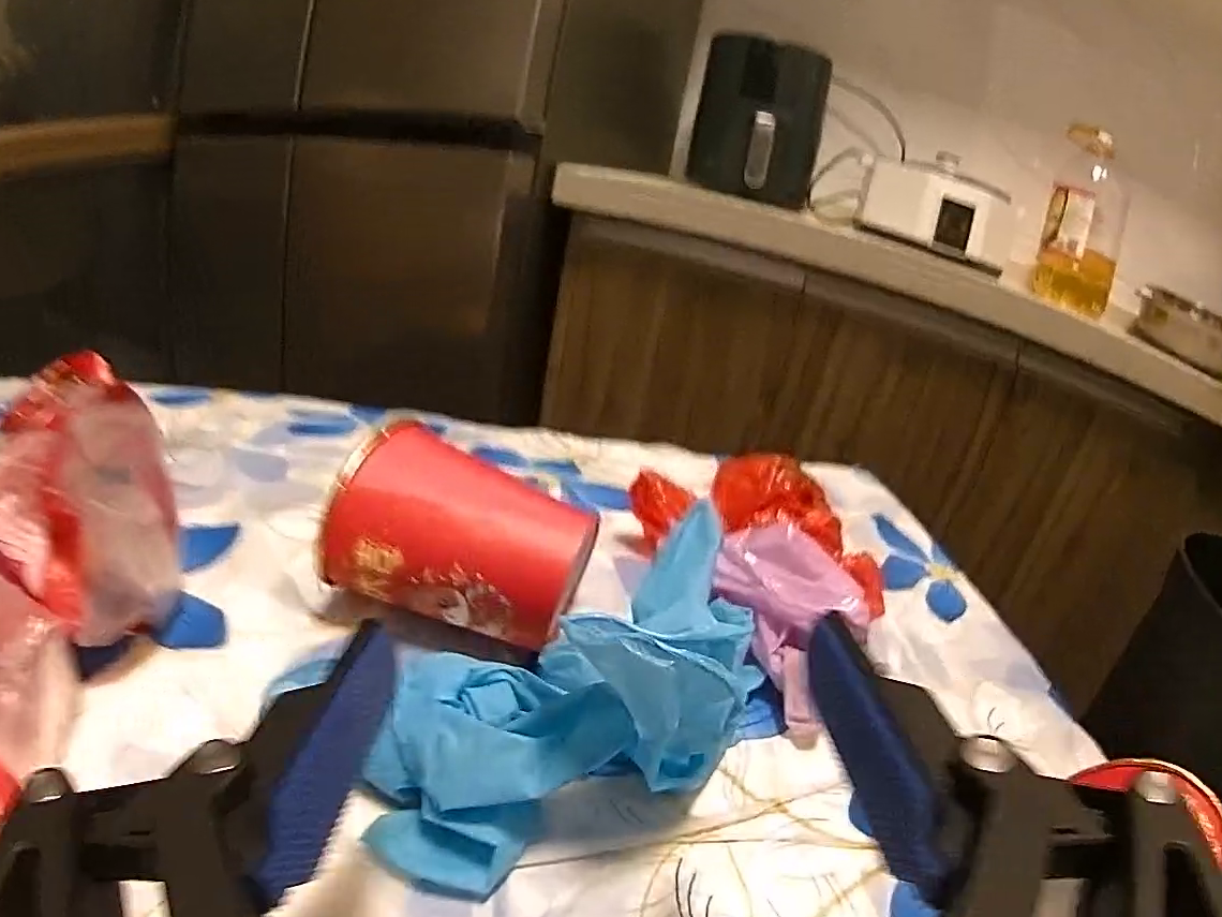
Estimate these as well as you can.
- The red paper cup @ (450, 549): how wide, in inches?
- 2.3 inches
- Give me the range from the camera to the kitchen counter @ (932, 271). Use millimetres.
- 682 millimetres
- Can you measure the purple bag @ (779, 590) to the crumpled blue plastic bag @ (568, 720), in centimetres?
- 11.2 centimetres
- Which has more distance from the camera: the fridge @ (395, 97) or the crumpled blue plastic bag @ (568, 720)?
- the fridge
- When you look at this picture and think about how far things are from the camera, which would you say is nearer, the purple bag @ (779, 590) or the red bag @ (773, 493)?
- the purple bag
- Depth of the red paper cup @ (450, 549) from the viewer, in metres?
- 0.206 metres
